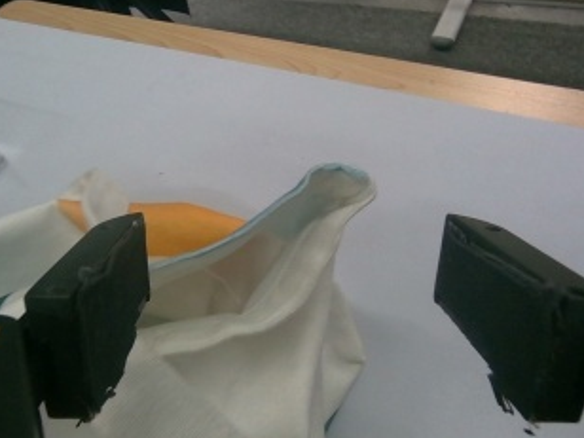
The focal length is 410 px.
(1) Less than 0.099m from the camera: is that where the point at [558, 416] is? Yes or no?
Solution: yes
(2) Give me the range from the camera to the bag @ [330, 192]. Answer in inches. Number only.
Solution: 6.0
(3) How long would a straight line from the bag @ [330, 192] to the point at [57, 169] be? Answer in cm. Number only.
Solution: 25.2
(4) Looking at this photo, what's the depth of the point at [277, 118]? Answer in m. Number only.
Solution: 0.313
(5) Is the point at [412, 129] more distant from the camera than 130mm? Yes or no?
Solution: yes
